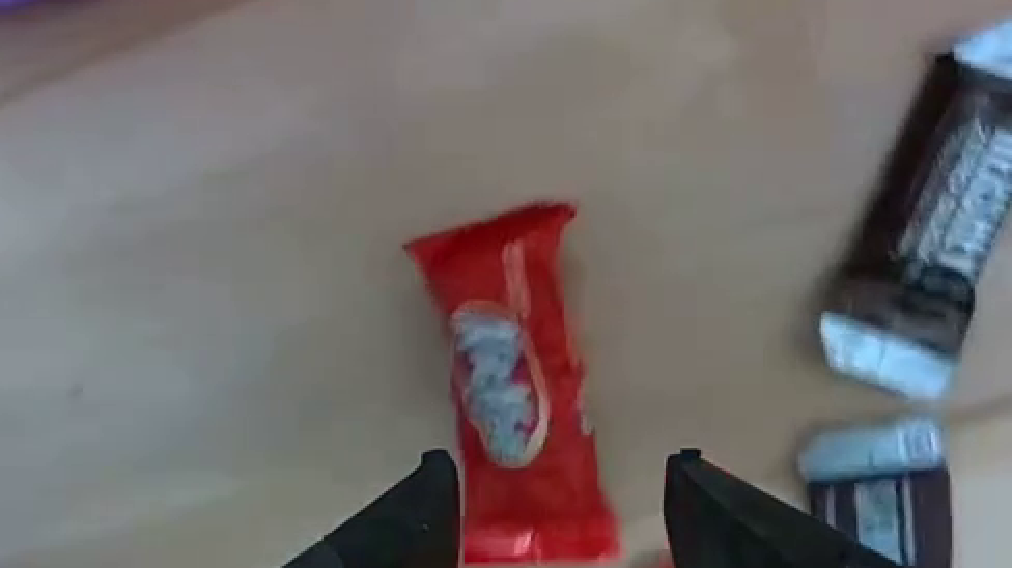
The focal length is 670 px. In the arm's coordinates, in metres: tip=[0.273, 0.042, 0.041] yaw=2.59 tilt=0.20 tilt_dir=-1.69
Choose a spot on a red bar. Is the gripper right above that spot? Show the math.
Red bar: pixel (509, 380)
Spot straight below the gripper: (566, 420)
Gap right in the picture ≈ -0.013 m
Gap up in the picture ≈ 0.010 m
Picture right, in the arm's axes = (cos(yaw), sin(yaw)) = (cos(2.59), sin(2.59)) = (-0.852, 0.524)
Picture up, in the arm's axes = (-sin(yaw), cos(yaw)) = (-0.524, -0.852)
Move = gap right * picture right + gap up * picture up = -0.013 * (-0.852, 0.524) + 0.010 * (-0.524, -0.852) = (0.006, -0.015) m
Target = tip + move = (0.273, 0.042) + (0.006, -0.015) = (0.279, 0.027) m
Distance to move = sqrt(0.006^2 + (-0.015)^2) = 0.016 m
Lined up (within 0.02 m)? 0.016 < 0.02, so yes
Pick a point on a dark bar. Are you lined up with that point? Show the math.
Dark bar: pixel (952, 200)
Spot straight below the gripper: (566, 420)
Gap right in the picture ≈ 0.080 m
Gap up in the picture ≈ 0.047 m
Picture right, in the arm's axes = (cos(yaw), sin(yaw)) = (cos(2.59), sin(2.59)) = (-0.852, 0.524)
Picture up, in the arm's axes = (-sin(yaw), cos(yaw)) = (-0.524, -0.852)
Move = gap right * picture right + gap up * picture up = 0.080 * (-0.852, 0.524) + 0.047 * (-0.524, -0.852) = (-0.093, 0.002) m
Target = tip + move = (0.273, 0.042) + (-0.093, 0.002) = (0.180, 0.044) m
Distance to move = sqrt((-0.093)^2 + 0.002^2) = 0.093 m
Lined up (within 0.02 m)? 0.093 >= 0.02, so no
